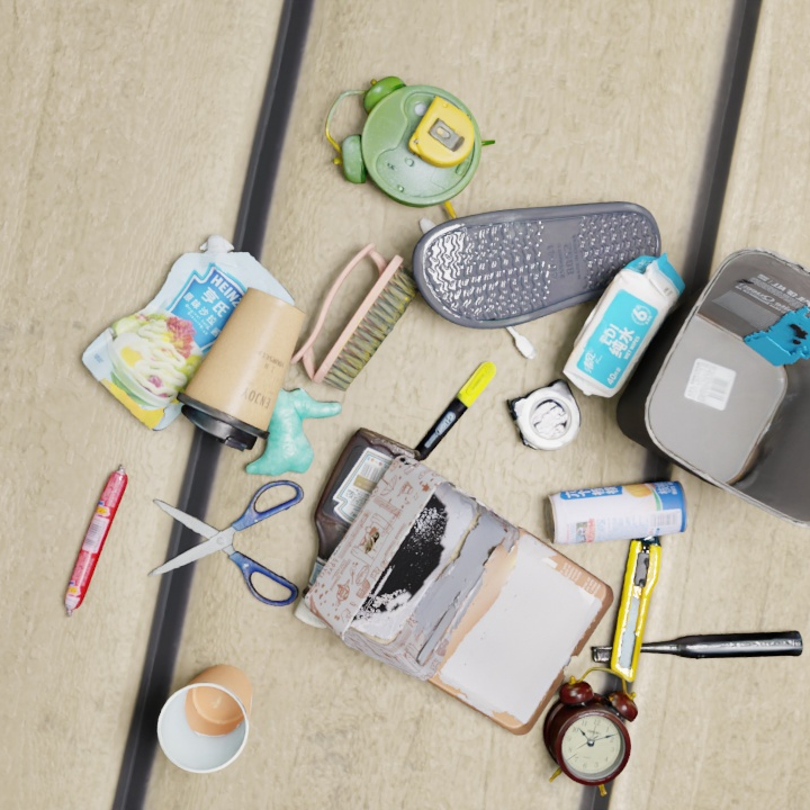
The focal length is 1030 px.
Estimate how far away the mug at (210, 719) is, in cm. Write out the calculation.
Edge pixels: (208, 667), (208, 773)
Real size across the line of sight ≈ 9.8 cm
Size in the image = 773 - 667 = 106 px
Depth = focal length · real size / size in the image = 1030 · 9.8 / 106 = 95.2 cm
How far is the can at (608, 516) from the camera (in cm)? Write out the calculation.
Edge pixels: (551, 519), (686, 506)
Real size across the line of sight ≈ 13.5 cm
Size in the image = √((686 - 551)² + (519 - 506)²) = 136 px
Depth = focal length · real size / size in the image = 1030 · 13.5 / 136 = 102.2 cm
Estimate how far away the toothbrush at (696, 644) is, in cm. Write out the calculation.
Edge pixels: (591, 651), (803, 642)
Real size across the line of sight ≈ 21.5 cm
Size in the image = √((803 - 591)² + (651 - 642)²) = 212 px
Depth = focal length · real size / size in the image = 1030 · 21.5 / 212 = 104.5 cm
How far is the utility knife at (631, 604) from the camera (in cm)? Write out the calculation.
Edge pixels: (651, 538), (625, 687)
Real size across the line of sight ≈ 15.3 cm
Size in the image = √((651 - 625)² + (687 - 538)²) = 151 px
Depth = focal length · real size / size in the image = 1030 · 15.3 / 151 = 104.4 cm
